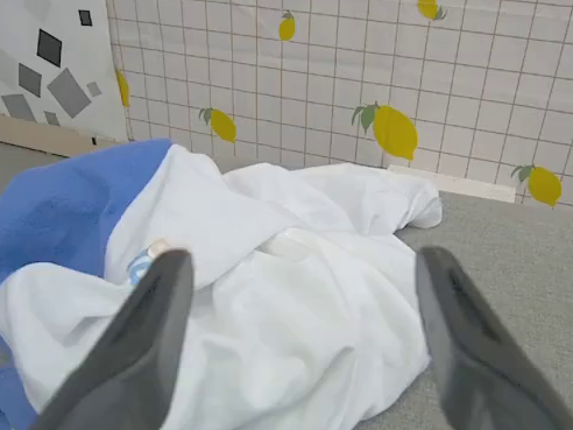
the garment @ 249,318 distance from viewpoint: 0.249 metres
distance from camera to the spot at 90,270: 0.276 metres
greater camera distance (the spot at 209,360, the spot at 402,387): The spot at 402,387
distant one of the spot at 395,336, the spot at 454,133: The spot at 454,133
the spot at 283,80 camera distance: 1.043 metres
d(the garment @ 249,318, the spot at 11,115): 1.315 metres
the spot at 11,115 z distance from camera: 1.360 metres
